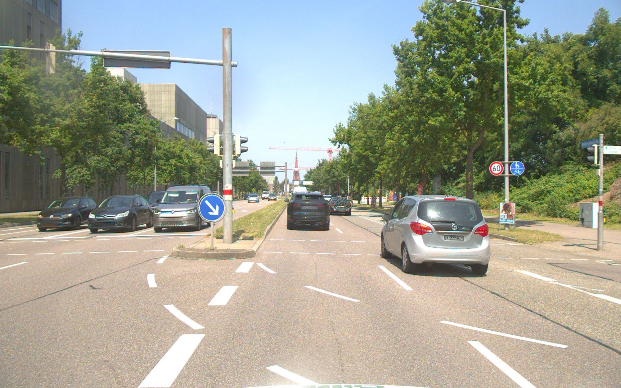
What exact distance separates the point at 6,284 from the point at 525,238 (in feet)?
53.6

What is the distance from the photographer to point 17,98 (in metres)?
27.5

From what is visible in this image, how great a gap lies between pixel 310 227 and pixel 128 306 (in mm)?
17466

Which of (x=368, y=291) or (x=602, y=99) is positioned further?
(x=602, y=99)

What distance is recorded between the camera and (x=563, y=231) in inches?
871

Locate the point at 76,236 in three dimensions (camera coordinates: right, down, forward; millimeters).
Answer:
(-8690, 1585, 18969)

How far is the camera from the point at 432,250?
32.3 ft

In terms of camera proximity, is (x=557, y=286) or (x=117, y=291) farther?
(x=557, y=286)

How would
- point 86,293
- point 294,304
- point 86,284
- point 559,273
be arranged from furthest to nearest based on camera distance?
point 559,273 → point 86,284 → point 86,293 → point 294,304

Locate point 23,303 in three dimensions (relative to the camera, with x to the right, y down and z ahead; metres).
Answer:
(-4.06, 1.48, 7.25)

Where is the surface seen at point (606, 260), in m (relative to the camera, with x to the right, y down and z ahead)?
(7.72, 1.76, 13.86)

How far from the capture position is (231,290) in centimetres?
814

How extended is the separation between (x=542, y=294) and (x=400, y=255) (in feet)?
12.3

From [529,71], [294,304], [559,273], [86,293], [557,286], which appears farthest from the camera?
[529,71]

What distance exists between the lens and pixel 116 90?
44607mm

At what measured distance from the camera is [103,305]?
716 centimetres

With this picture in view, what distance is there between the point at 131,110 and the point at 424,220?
41217 millimetres

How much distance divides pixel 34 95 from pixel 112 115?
18.2 metres

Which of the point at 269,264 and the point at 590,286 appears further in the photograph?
the point at 269,264

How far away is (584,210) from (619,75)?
20348 mm

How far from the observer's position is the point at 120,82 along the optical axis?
47072 mm

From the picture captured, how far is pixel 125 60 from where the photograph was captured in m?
15.8

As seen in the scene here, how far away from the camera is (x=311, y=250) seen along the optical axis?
14.3m
